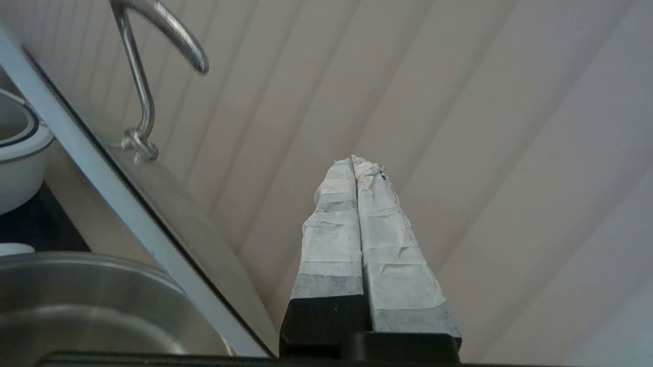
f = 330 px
### Would you say the surface at (430, 223) or the surface at (298, 149) is farther from the camera? Answer in JSON.
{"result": "surface at (298, 149)"}

### Find out if the surface at (486, 299) is farther than 0.2 meters from the camera
Answer in JSON.
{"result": true}

### Let me know the depth of the surface at (450, 15). Answer in m. No need to be exact. Answer in JSON.
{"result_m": 0.31}

### Does the surface at (533, 170) sit beyond the 0.7 meters mark from the camera? Answer in JSON.
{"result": false}

### Looking at this photo, what's the depth of the surface at (600, 142)? Answer in m. No need to be exact. Answer in JSON.
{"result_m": 0.26}

### If I'm looking through this camera, how far away is the surface at (485, 122)? Answer in m. No need to be exact. Answer in JSON.
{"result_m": 0.30}

